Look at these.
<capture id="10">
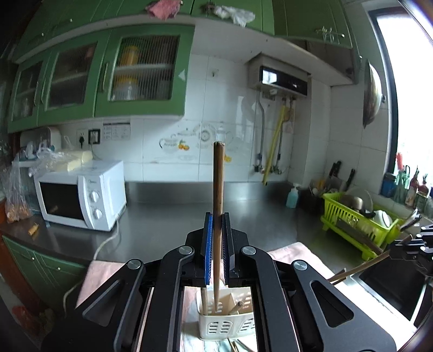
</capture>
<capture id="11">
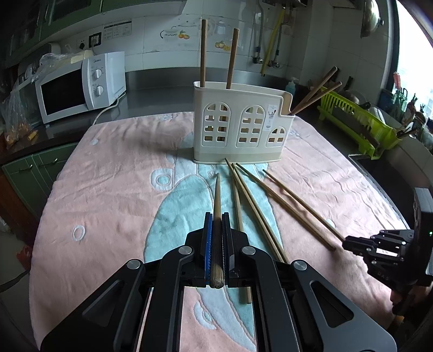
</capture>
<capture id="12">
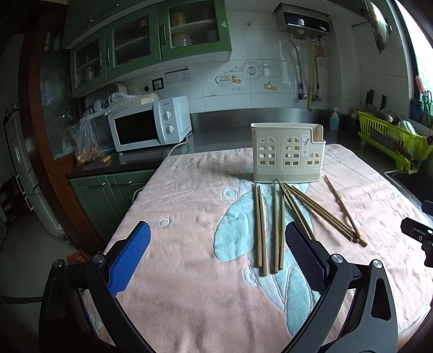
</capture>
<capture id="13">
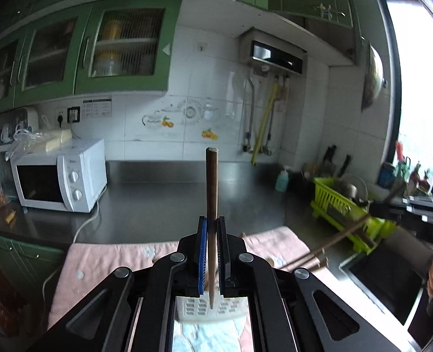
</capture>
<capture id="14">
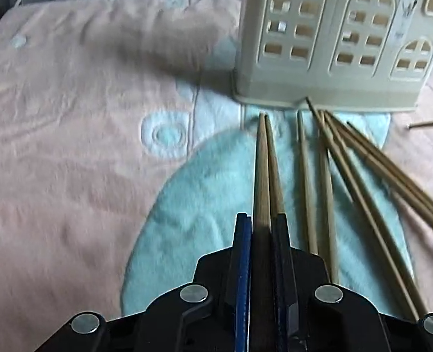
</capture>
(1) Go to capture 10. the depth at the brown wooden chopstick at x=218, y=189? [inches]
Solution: 4.4 inches
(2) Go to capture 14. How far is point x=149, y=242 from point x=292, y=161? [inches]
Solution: 4.8 inches
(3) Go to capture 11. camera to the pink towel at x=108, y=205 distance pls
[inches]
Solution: 8.6 inches
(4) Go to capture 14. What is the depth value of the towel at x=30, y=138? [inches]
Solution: 10.2 inches
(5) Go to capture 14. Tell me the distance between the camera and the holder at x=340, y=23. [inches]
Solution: 9.5 inches
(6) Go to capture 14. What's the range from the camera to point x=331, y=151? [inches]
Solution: 10.3 inches
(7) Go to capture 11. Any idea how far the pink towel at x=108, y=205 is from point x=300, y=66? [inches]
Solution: 48.9 inches
